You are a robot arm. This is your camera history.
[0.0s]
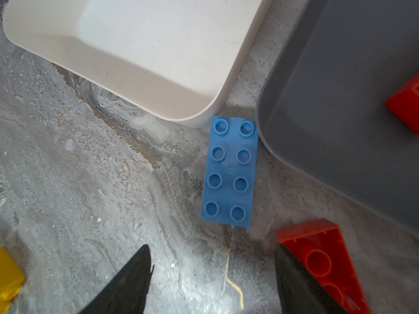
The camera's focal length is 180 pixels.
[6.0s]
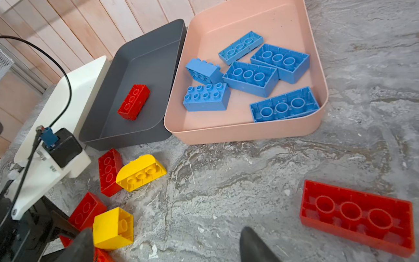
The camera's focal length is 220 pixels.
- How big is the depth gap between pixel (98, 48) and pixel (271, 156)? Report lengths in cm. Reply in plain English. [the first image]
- 4.0 cm, approximately.
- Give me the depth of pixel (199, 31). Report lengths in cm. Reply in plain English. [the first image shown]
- I'd say 14.3 cm.
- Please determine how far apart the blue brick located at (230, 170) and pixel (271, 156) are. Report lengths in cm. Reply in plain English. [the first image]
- The distance is about 3.5 cm.
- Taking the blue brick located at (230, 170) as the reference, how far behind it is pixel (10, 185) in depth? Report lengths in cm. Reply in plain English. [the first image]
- 6.1 cm.
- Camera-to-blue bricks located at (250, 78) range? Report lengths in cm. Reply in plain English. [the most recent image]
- That's 30.2 cm.
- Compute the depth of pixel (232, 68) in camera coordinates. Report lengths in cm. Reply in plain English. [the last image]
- Roughly 32.5 cm from the viewpoint.
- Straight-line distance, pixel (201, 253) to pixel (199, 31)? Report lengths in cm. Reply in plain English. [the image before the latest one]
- Somewhere around 16.3 cm.
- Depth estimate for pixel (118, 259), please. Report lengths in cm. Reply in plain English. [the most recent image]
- 25.5 cm or so.
